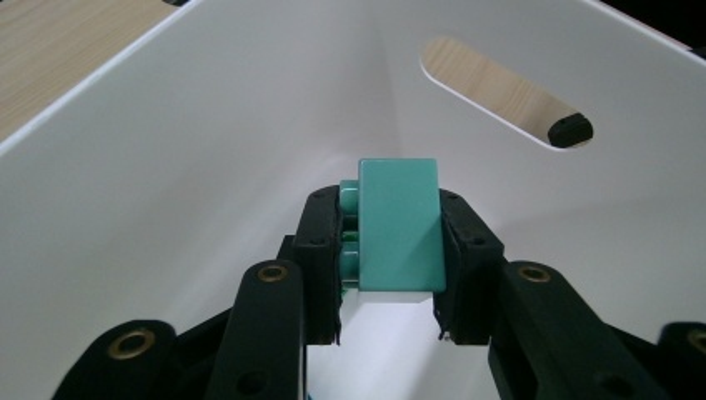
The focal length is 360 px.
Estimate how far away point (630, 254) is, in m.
0.158
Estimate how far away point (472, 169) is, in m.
0.210
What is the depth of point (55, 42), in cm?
26.0
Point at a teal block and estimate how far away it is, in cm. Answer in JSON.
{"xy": [400, 245], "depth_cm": 9.2}
